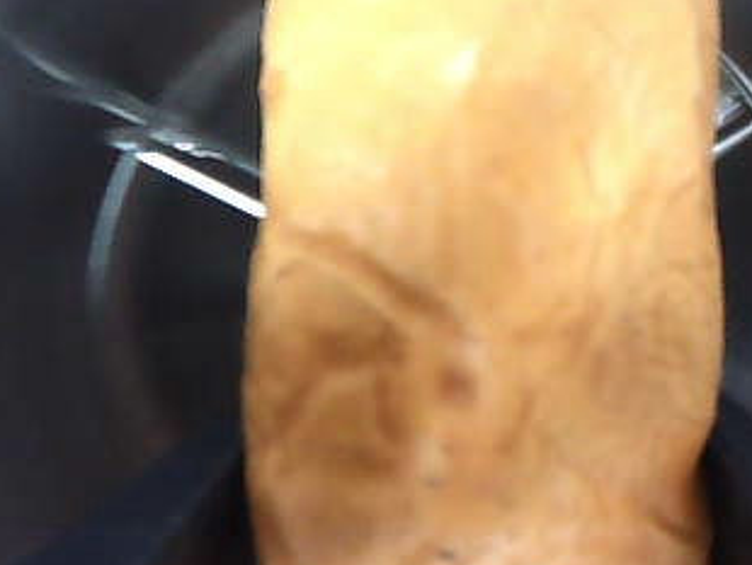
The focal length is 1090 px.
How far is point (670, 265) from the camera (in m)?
0.101
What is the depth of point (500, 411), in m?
0.093
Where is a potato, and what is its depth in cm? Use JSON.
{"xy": [483, 287], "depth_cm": 9.4}
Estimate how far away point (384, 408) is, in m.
0.094
